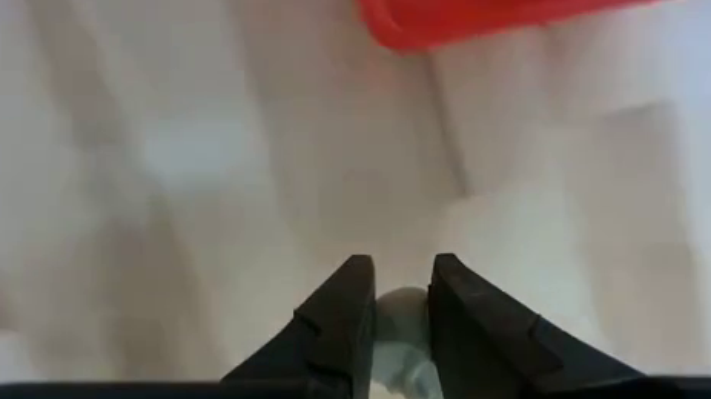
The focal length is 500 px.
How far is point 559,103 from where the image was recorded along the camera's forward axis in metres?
0.161

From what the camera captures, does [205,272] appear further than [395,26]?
Yes

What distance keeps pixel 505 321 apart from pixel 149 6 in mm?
133

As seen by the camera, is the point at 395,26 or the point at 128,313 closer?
the point at 395,26

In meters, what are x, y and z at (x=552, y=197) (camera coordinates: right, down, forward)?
(0.065, -0.001, 0.164)

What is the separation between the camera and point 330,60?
153 millimetres

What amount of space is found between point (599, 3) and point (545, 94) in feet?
0.200

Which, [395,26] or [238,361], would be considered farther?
[238,361]

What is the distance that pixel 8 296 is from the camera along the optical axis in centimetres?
15.2

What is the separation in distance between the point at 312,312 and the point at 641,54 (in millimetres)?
146

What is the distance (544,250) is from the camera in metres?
0.165

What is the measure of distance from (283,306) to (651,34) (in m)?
0.148

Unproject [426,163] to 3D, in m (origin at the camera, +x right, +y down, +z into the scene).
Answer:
(0.022, -0.011, 0.159)

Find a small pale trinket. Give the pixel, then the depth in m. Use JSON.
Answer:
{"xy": [401, 338], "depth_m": 0.108}

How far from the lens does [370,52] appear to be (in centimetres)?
15.4

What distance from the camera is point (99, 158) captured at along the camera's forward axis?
0.150m

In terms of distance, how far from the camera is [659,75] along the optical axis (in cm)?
16.3

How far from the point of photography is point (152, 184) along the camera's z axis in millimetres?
152
